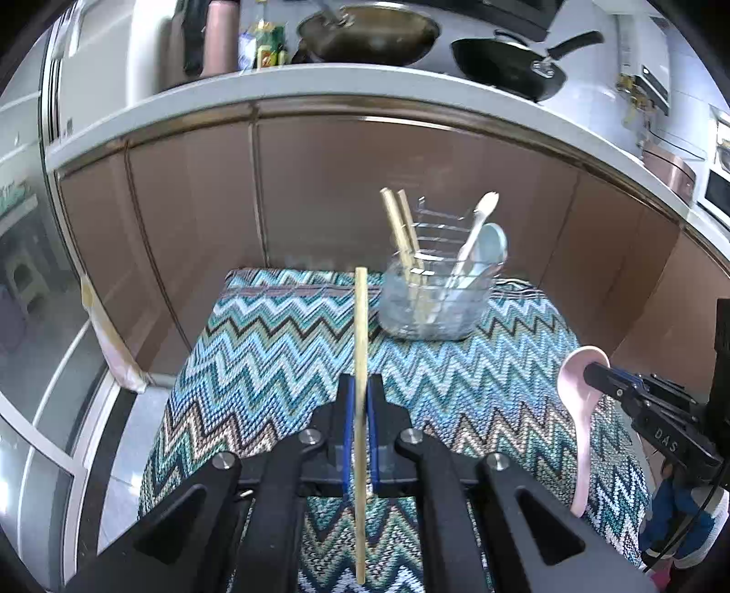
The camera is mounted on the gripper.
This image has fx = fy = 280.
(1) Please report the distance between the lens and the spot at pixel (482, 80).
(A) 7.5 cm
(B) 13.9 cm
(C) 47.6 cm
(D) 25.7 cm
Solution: C
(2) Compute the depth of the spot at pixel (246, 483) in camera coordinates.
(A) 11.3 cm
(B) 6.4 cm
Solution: B
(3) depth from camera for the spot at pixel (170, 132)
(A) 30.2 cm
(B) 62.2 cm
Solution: A
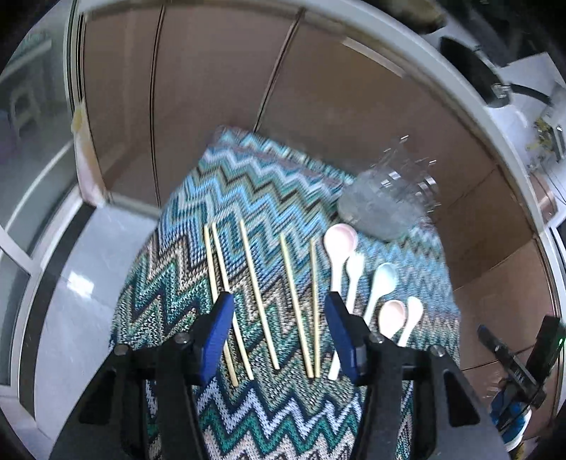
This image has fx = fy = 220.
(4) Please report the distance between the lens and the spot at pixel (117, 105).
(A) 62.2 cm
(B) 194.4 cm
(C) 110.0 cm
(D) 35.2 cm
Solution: D
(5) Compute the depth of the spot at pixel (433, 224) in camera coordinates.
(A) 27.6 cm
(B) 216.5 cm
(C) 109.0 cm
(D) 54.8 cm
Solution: D
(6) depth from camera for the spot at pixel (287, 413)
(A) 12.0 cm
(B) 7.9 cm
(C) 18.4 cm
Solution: C
